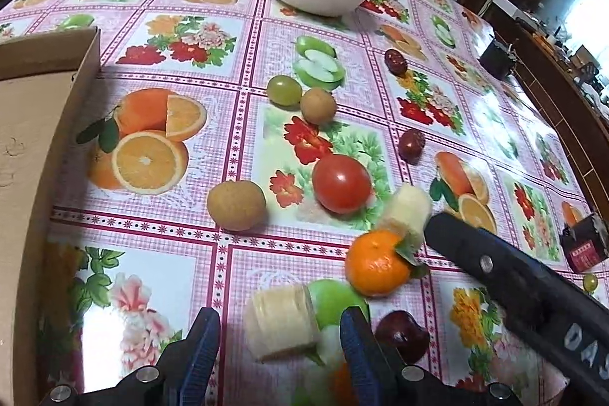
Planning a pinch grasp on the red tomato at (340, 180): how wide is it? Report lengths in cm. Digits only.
3.4
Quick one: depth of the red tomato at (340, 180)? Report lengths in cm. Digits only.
16.0
